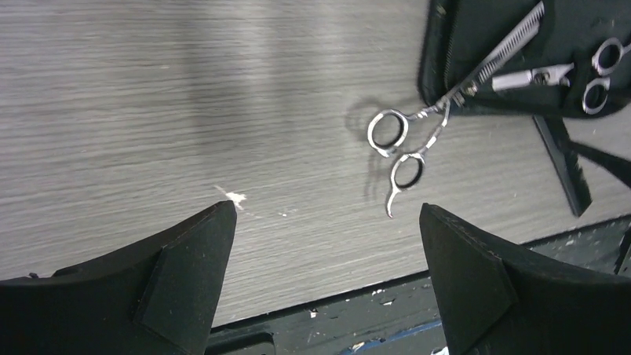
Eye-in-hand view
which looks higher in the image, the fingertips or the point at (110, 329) the fingertips
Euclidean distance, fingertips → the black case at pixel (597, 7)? 25.3 centimetres
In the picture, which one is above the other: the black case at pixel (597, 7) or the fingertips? the black case at pixel (597, 7)
